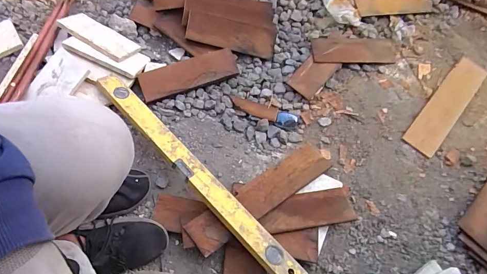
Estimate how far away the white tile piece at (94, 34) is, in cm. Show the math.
Endpoints: (65, 17), (132, 56)
Real span ≈ 20.3 cm
Span in pixels = √((132 - 65)² + (56 - 17)²) = 78 px
Focal length ≈ 330 px
Distance = focal length × real span / span in pixels = 330 × 20.3 / 78 = 85.9 cm
